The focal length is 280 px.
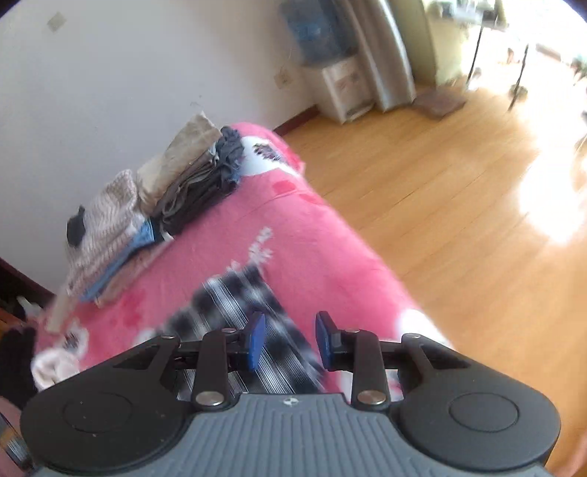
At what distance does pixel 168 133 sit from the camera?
1266mm

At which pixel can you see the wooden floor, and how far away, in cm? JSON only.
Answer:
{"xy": [460, 202], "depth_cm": 87.7}

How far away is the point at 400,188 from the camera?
1.021m

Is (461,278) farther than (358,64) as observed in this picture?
No

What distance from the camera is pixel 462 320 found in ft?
2.236

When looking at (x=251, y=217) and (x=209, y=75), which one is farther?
(x=209, y=75)

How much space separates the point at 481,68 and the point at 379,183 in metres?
1.094

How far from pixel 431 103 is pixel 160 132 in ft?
4.584

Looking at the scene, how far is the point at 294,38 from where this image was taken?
42.30 inches

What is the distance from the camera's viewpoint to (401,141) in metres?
1.151

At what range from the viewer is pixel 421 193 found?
96.8 cm

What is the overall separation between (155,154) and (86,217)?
3.003ft

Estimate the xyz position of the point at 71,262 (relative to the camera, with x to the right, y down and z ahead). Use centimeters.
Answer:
(-52.6, 4.8, 49.8)

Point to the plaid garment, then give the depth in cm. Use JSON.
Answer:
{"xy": [238, 316], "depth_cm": 37.7}

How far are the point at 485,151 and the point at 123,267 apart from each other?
52.62 inches

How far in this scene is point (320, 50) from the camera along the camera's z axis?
106.6 cm

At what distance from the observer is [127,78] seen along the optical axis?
97.1cm

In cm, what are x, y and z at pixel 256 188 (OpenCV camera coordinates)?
(-7.3, -9.8, 53.9)

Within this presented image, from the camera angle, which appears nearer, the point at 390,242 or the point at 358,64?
the point at 390,242
